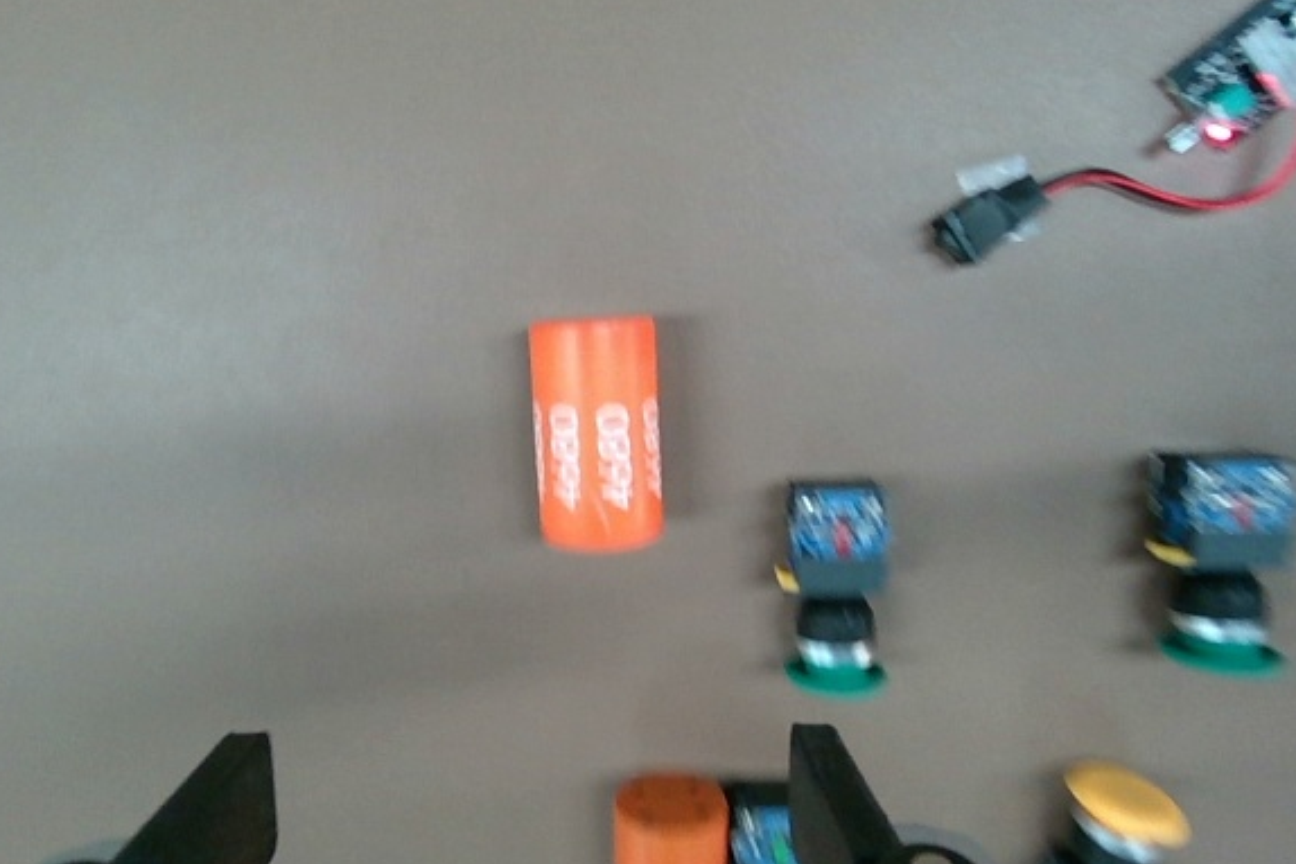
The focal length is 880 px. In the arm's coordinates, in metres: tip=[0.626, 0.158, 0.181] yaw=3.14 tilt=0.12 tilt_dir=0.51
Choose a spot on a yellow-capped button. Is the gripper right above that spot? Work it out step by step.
Yellow-capped button: pixel (1118, 797)
Where the gripper would land: (606, 531)
Error right in the image ≈ 0.191 m
Error up in the image ≈ -0.108 m
Image right, in the arm's axes = (cos(yaw), sin(yaw)) = (cos(3.14), sin(3.14)) = (-1.000, 0.002)
Image up, in the arm's axes = (-sin(yaw), cos(yaw)) = (-0.002, -1.000)
Move = error right * image right + error up * image up = 0.191 * (-1.000, 0.002) + (-0.108) * (-0.002, -1.000) = (-0.191, 0.108) m
Goal = tip + move = (0.626, 0.158) + (-0.191, 0.108) = (0.435, 0.266) m
Length of the move = sqrt((-0.191)^2 + 0.108^2) = 0.219 m
Lined up (within 0.02 m)? 0.219 >= 0.02, so no
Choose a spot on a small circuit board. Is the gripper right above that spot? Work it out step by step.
Small circuit board: pixel (1240, 80)
Where the gripper would land: (606, 531)
Error right in the image ≈ 0.222 m
Error up in the image ≈ 0.154 m
Image right, in the arm's axes = (cos(yaw), sin(yaw)) = (cos(3.14), sin(3.14)) = (-1.000, 0.002)
Image up, in the arm's axes = (-sin(yaw), cos(yaw)) = (-0.002, -1.000)
Move = error right * image right + error up * image up = 0.222 * (-1.000, 0.002) + 0.154 * (-0.002, -1.000) = (-0.222, -0.154) m
Goal = tip + move = (0.626, 0.158) + (-0.222, -0.154) = (0.404, 0.004) m
Length of the move = sqrt((-0.222)^2 + (-0.154)^2) = 0.270 m
Lined up (within 0.02 m)? 0.270 >= 0.02, so no
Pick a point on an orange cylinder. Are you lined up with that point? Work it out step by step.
Orange cylinder: pixel (592, 364)
Where the gripper would land: (606, 531)
Error right in the image ≈ -0.004 m
Error up in the image ≈ 0.060 m
Image right, in the arm's axes = (cos(yaw), sin(yaw)) = (cos(3.14), sin(3.14)) = (-1.000, 0.002)
Image up, in the arm's axes = (-sin(yaw), cos(yaw)) = (-0.002, -1.000)
Move = error right * image right + error up * image up = -0.004 * (-1.000, 0.002) + 0.060 * (-0.002, -1.000) = (0.004, -0.060) m
Goal = tip + move = (0.626, 0.158) + (0.004, -0.060) = (0.630, 0.098) m
Length of the move = sqrt(0.004^2 + (-0.060)^2) = 0.060 m
Lined up (within 0.02 m)? 0.060 >= 0.02, so no
